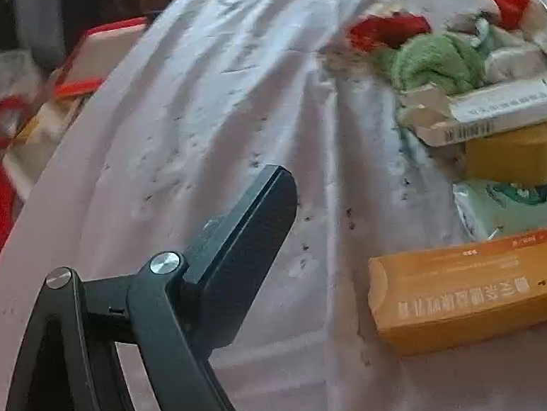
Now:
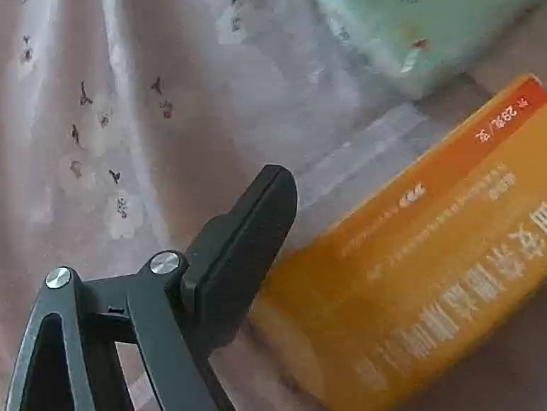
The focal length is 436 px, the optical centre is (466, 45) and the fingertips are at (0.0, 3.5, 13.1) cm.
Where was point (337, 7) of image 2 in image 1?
[463, 201]
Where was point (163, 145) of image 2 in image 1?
[346, 241]
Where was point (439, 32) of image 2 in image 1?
[512, 224]
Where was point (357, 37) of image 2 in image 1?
[469, 219]
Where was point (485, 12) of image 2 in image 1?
[543, 220]
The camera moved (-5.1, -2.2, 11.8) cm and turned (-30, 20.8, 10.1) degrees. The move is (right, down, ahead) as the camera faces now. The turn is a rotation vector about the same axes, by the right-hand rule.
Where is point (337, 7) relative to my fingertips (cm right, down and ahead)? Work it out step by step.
Same point in image 1: (463, 201)
Lens distortion: too large to triangulate
Estimated depth: about 14.3 cm
Right of the camera: about -4.4 cm
Down from the camera: about -1.3 cm
Offset = (right, down, depth) - fingertips = (-4.4, -1.3, 14.3) - (0.0, 3.5, 13.1) = (-4.4, -4.8, 1.2) cm
Between the fingers? no
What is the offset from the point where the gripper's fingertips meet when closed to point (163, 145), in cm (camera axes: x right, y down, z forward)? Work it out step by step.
Same point in image 1: (346, 241)
Lens distortion: too large to triangulate
Estimated depth: about 12.3 cm
Right of the camera: about -10.6 cm
Down from the camera: about 3.5 cm
Offset = (right, down, depth) - fingertips = (-10.6, 3.5, 12.3) - (0.0, 3.5, 13.1) = (-10.6, 0.0, -0.8) cm
Between the fingers? no
